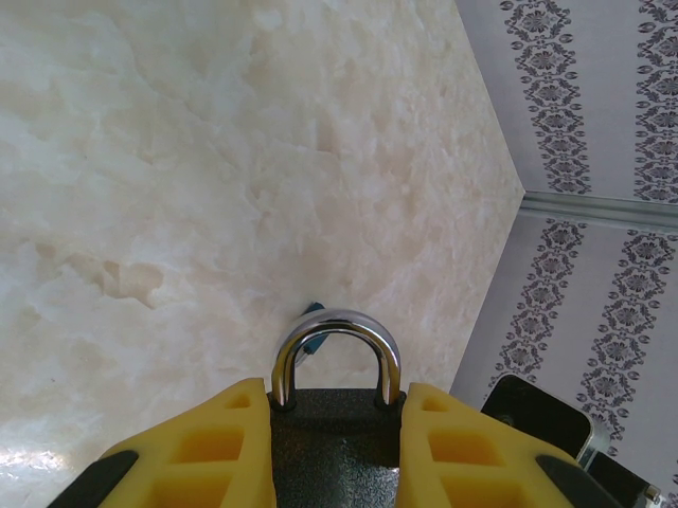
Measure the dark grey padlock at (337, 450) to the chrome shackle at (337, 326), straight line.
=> ~1.1 inches
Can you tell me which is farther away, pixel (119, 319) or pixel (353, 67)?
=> pixel (353, 67)
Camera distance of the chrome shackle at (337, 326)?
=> ~3.2 inches
